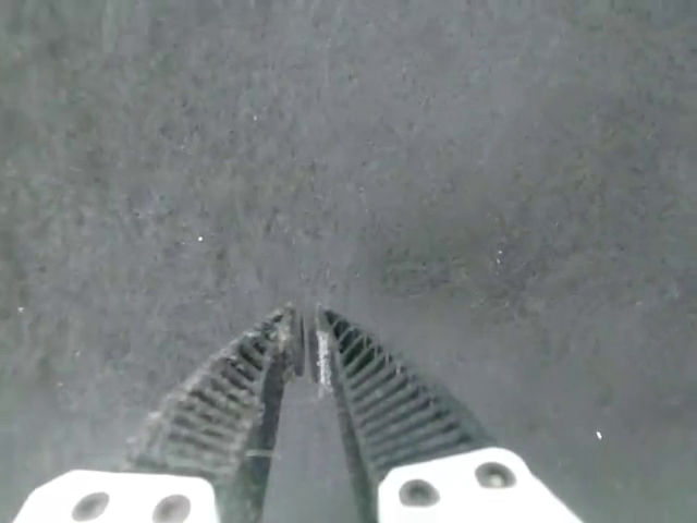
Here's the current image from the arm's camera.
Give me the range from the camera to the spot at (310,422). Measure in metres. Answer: 0.165 metres
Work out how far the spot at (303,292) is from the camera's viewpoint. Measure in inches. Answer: 6.1 inches
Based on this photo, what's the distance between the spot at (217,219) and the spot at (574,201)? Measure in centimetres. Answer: 10.9 centimetres
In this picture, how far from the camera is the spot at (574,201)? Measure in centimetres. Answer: 15.4 centimetres
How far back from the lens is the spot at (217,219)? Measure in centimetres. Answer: 14.8 centimetres
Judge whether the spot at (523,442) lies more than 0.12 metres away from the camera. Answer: Yes
